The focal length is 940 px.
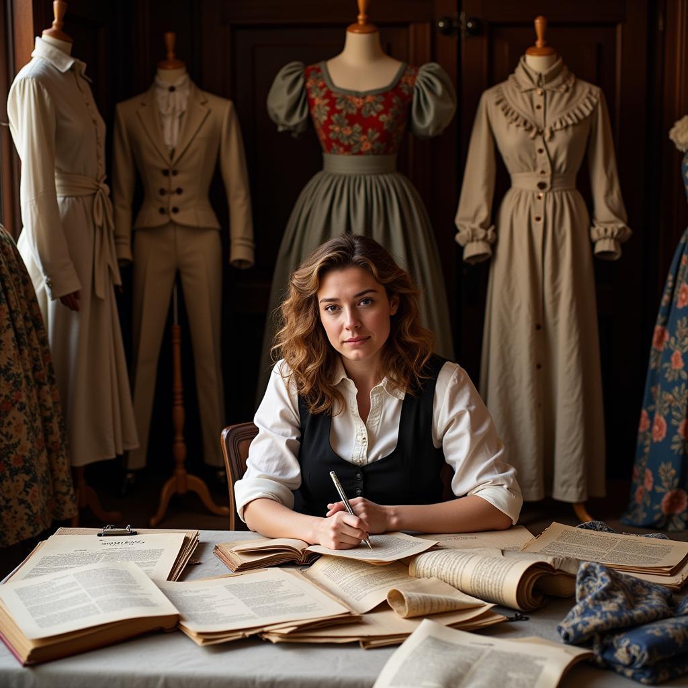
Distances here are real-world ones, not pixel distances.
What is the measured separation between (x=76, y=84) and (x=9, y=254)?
69 cm

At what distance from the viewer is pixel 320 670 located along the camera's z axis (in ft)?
3.68

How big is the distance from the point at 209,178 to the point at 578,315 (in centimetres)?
146

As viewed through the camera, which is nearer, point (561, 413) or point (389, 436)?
point (389, 436)

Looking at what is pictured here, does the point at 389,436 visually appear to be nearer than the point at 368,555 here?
No

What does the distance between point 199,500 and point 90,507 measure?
535 mm

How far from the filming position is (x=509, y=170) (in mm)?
3428

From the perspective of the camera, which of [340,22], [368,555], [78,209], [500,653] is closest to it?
[500,653]

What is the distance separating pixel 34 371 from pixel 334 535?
5.42 ft

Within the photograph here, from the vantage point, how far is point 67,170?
306cm

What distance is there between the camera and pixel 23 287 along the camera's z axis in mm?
2820

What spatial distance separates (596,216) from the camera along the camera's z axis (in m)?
3.40

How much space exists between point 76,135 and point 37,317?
0.62 meters

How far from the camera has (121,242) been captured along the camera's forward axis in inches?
135

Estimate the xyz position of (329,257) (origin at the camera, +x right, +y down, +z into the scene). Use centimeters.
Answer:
(-3, -18, 195)

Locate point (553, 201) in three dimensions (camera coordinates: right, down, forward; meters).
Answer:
(0.74, -0.51, 3.33)

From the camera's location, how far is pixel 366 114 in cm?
324

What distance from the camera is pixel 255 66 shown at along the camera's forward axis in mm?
3822

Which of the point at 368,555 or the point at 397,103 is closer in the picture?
the point at 368,555

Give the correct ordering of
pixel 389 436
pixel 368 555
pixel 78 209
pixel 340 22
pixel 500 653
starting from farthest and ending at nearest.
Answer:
pixel 340 22
pixel 78 209
pixel 389 436
pixel 368 555
pixel 500 653

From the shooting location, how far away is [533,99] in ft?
10.9

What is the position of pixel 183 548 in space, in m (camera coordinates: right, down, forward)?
(-0.26, 0.33, 1.54)

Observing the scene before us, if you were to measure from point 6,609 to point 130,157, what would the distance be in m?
2.54
